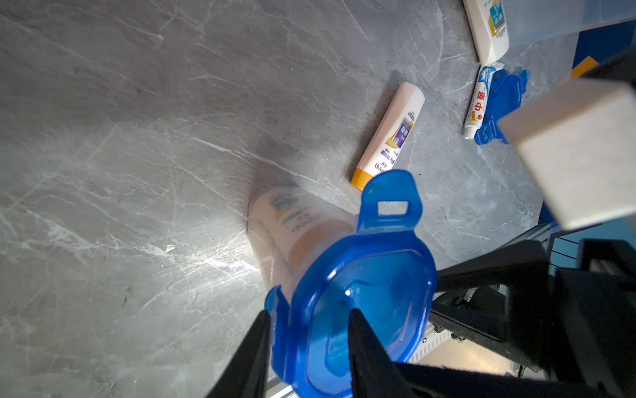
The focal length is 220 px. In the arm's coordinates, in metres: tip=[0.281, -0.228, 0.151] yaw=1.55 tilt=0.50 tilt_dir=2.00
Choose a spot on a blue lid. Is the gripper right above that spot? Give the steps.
Blue lid: pixel (374, 272)
Going straight down, the gripper lands at: (311, 321)
Error right in the picture ≈ 0.028 m
Error up in the picture ≈ 0.017 m
Picture right, in the arm's axes = (cos(yaw), sin(yaw)) = (cos(1.55), sin(1.55)) = (0.021, 1.000)
Picture up, in the arm's axes = (-sin(yaw), cos(yaw)) = (-1.000, 0.021)
Move = error right × picture right + error up × picture up = 0.028 × (0.021, 1.000) + 0.017 × (-1.000, 0.021) = (-0.016, 0.028) m
Target = tip + move = (0.281, -0.228) + (-0.016, 0.028) = (0.265, -0.200) m
Length of the move = √((-0.016)² + 0.028²) = 0.032 m
Lined up (within 0.02 m)? 0.032 ≥ 0.02, so no
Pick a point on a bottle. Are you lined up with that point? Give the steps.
Bottle: pixel (378, 158)
Going straight down, the gripper lands at: (311, 321)
Error right in the picture ≈ 0.136 m
Error up in the picture ≈ 0.048 m
Picture right, in the arm's axes = (cos(yaw), sin(yaw)) = (cos(1.55), sin(1.55)) = (0.021, 1.000)
Picture up, in the arm's axes = (-sin(yaw), cos(yaw)) = (-1.000, 0.021)
Move = error right × picture right + error up × picture up = 0.136 × (0.021, 1.000) + 0.048 × (-1.000, 0.021) = (-0.045, 0.137) m
Target = tip + move = (0.281, -0.228) + (-0.045, 0.137) = (0.236, -0.091) m
Length of the move = √((-0.045)² + 0.137²) = 0.144 m
Lined up (within 0.02 m)? 0.144 ≥ 0.02, so no
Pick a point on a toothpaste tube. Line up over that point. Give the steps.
Toothpaste tube: pixel (473, 122)
Going straight down, the gripper lands at: (311, 321)
Error right in the picture ≈ 0.310 m
Error up in the picture ≈ 0.085 m
Picture right, in the arm's axes = (cos(yaw), sin(yaw)) = (cos(1.55), sin(1.55)) = (0.021, 1.000)
Picture up, in the arm's axes = (-sin(yaw), cos(yaw)) = (-1.000, 0.021)
Move = error right × picture right + error up × picture up = 0.310 × (0.021, 1.000) + 0.085 × (-1.000, 0.021) = (-0.078, 0.312) m
Target = tip + move = (0.281, -0.228) + (-0.078, 0.312) = (0.203, 0.084) m
Length of the move = √((-0.078)² + 0.312²) = 0.322 m
Lined up to begin with (within 0.02 m)? 0.322 ≥ 0.02, so no
